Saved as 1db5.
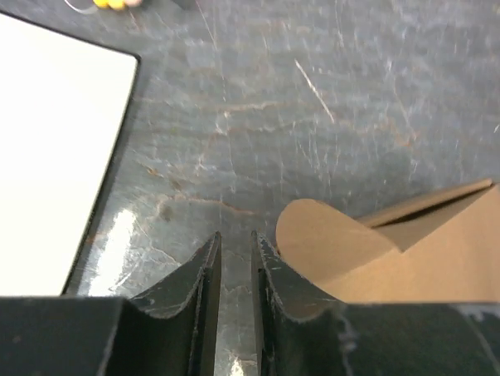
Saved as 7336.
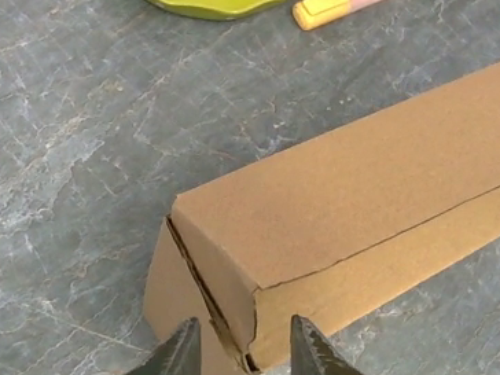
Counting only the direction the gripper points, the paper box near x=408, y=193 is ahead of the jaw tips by 0.061 meters.
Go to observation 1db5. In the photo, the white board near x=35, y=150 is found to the left of the gripper.
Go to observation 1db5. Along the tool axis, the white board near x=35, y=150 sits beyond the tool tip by 0.098 meters.
